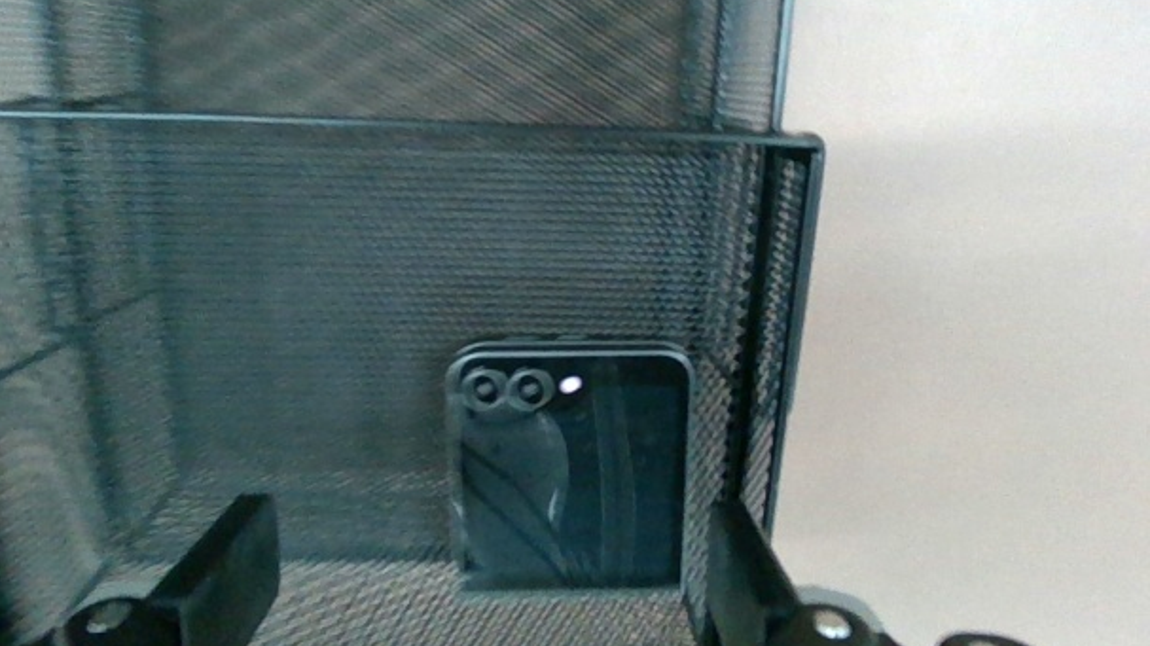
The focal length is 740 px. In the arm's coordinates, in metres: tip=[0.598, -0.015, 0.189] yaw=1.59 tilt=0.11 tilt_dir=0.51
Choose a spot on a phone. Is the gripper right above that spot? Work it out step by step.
Phone: pixel (567, 427)
Going straight down, the gripper lands at: (500, 420)
Offset right in the picture: about 0.020 m
Offset up in the picture: about -0.003 m
Picture right, in the arm's axes = (cos(yaw), sin(yaw)) = (cos(1.59), sin(1.59)) = (-0.019, 1.000)
Picture up, in the arm's axes = (-sin(yaw), cos(yaw)) = (-1.000, -0.019)
Move = offset right * picture right + offset up * picture up = 0.020 * (-0.019, 1.000) + (-0.003) * (-1.000, -0.019) = (0.003, 0.020) m
Target = tip + move = (0.598, -0.015) + (0.003, 0.020) = (0.601, 0.005) m
Length of the move = sqrt(0.003^2 + 0.020^2) = 0.02022 m
Lined up (within 0.02 m)? 0.02022 >= 0.02, so no
